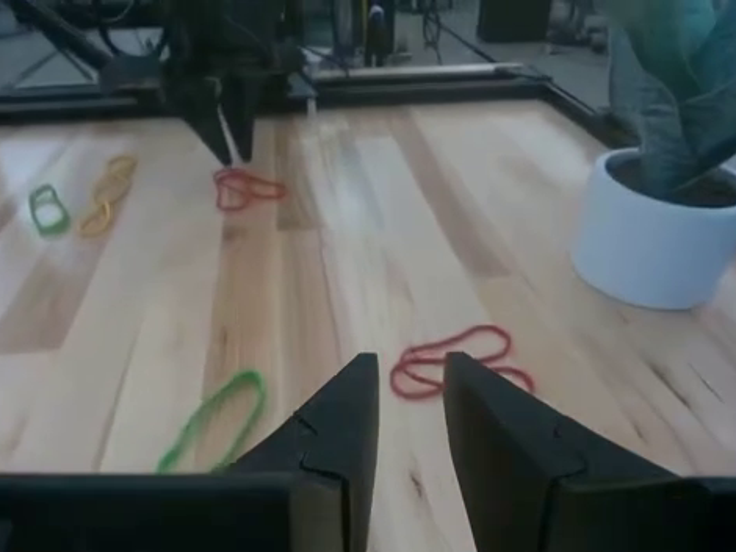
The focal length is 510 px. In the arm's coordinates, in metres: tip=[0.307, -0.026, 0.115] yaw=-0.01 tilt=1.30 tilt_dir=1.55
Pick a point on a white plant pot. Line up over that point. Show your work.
White plant pot: pixel (655, 247)
Spot straight below the gripper: below the image
Offset right in the image ≈ 0.171 m
Offset up in the image ≈ 0.189 m
Image right, in the arm's axes = (cos(yaw), sin(yaw)) = (cos(-0.01), sin(-0.01)) = (1.000, -0.010)
Image up, in the arm's axes = (-sin(yaw), cos(yaw)) = (0.010, 1.000)
Move = offset right × image right + offset up × image up = 0.171 × (1.000, -0.010) + 0.189 × (0.010, 1.000) = (0.173, 0.187) m
New position = tip + move = (0.307, -0.026) + (0.173, 0.187) = (0.480, 0.161) m
Distance to move = √(0.173² + 0.187²) = 0.255 m
Lined up already (within 0.02 m)? 0.255 ≥ 0.02, so no
